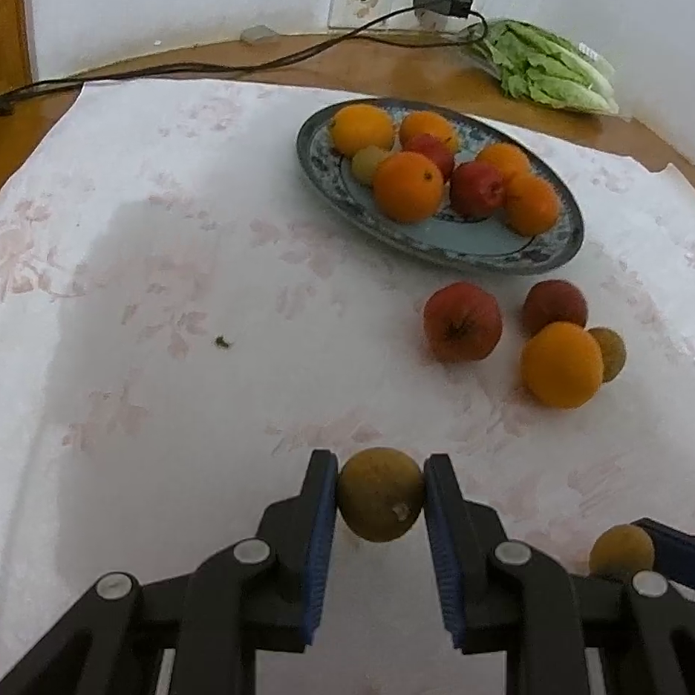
Would swinging the camera left bring the red fruit at x=462, y=318 closer to the middle of the image?
No.

When the white cloth at x=74, y=425 is dragged toward the photo's centre, which side of it leads, left or right?
Right.

